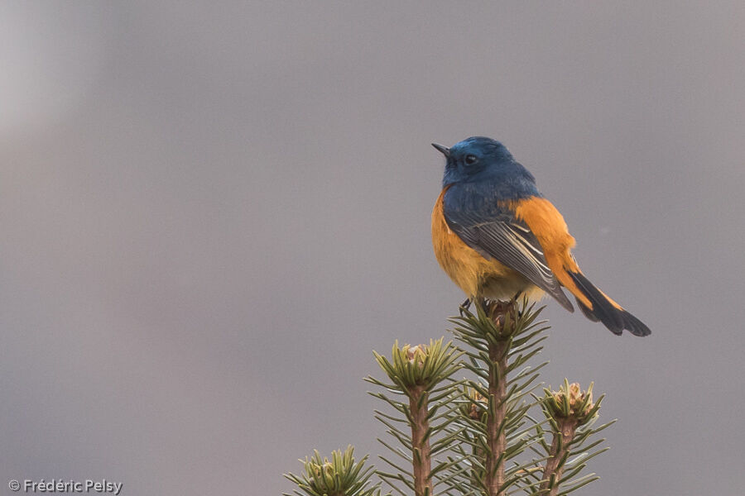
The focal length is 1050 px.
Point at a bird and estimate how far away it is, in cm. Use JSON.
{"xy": [510, 236], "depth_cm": 49.2}
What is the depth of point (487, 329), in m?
0.384
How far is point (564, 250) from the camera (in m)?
0.493
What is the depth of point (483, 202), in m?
0.519
